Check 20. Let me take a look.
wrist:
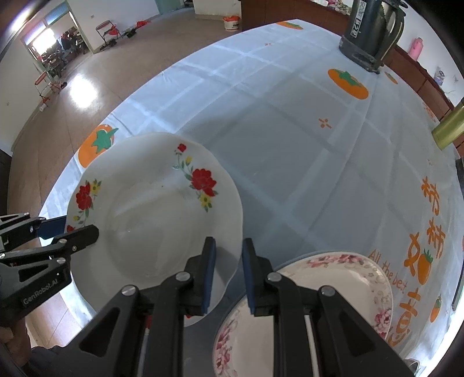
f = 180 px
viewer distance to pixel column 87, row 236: 12.9 cm
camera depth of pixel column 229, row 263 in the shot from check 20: 12.2 cm
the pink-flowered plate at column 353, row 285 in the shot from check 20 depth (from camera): 11.7 cm
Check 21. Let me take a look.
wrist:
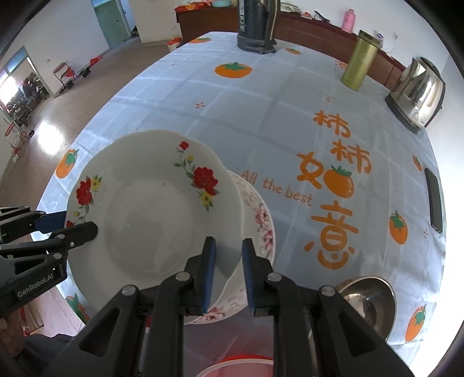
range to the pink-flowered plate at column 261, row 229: 17.4 cm
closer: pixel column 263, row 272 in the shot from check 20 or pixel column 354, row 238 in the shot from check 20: pixel column 263, row 272 in the shot from check 20
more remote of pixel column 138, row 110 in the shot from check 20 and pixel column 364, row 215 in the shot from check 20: pixel column 138, row 110 in the shot from check 20
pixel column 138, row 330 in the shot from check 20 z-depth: 5.4 cm
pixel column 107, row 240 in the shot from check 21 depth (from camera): 14.8 cm
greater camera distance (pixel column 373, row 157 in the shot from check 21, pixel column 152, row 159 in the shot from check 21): pixel column 373, row 157 in the shot from check 21
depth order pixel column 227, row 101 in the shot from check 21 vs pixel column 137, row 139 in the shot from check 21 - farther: pixel column 227, row 101 in the shot from check 21
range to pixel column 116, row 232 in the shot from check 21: 15.0 cm
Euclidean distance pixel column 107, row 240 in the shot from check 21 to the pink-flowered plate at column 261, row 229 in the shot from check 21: 15.8 cm
